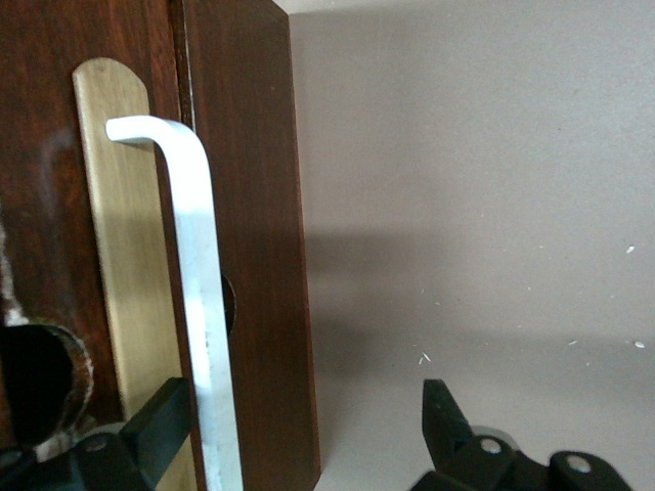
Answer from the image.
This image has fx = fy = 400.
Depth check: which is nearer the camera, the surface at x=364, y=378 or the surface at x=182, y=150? The surface at x=182, y=150
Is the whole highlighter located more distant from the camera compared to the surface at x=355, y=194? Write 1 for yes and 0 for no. Whole highlighter not visible
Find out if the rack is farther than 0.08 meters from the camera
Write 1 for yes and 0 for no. Not in the image
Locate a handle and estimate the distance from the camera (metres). x=195, y=257, 0.132 meters
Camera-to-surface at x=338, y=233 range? 0.281 meters
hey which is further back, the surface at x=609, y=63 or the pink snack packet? Not visible
